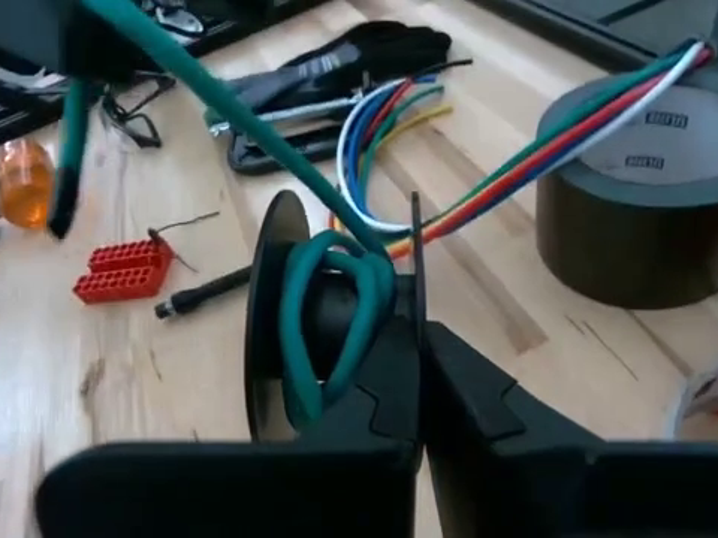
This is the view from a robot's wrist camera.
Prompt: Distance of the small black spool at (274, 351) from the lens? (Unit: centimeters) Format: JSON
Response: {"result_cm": 11.3}

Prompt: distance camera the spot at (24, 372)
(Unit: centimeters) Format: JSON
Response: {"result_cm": 33.0}

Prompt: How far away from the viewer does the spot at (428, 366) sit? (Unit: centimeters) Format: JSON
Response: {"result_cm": 8.6}

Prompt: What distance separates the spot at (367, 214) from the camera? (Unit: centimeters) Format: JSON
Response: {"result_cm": 32.6}

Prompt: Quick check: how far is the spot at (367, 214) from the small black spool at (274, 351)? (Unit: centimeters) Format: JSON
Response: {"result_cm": 22.1}

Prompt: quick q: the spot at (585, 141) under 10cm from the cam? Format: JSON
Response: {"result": false}

